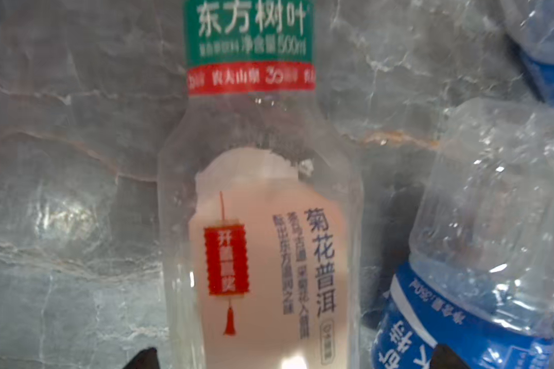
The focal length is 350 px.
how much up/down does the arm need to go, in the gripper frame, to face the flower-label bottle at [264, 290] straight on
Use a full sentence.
The up/down offset of the flower-label bottle at [264, 290] from the tool axis, in the gripper frame, is 2.2 centimetres up.
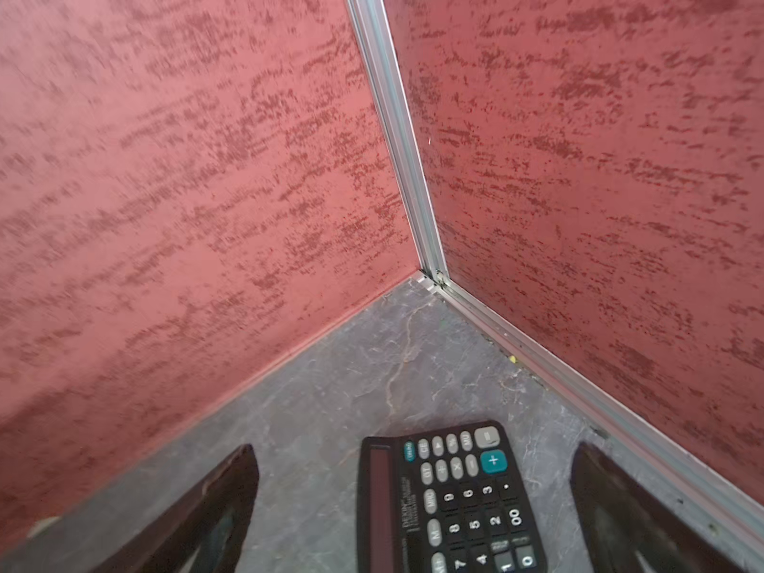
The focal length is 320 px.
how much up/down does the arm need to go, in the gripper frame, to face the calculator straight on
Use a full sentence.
The up/down offset of the calculator from the tool axis, in the gripper frame, is 19.2 centimetres down.
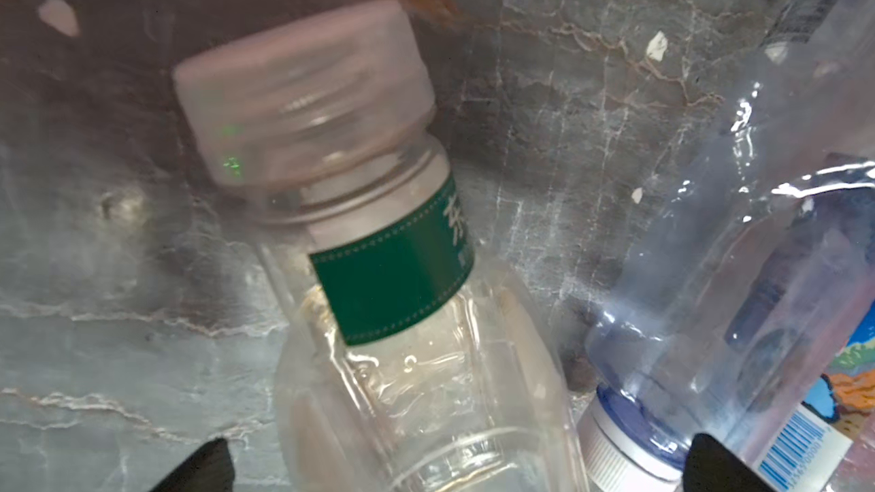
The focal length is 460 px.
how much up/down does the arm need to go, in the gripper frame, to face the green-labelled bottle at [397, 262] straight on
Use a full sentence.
The up/down offset of the green-labelled bottle at [397, 262] from the tool axis, in the gripper frame, is 4.5 centimetres up.
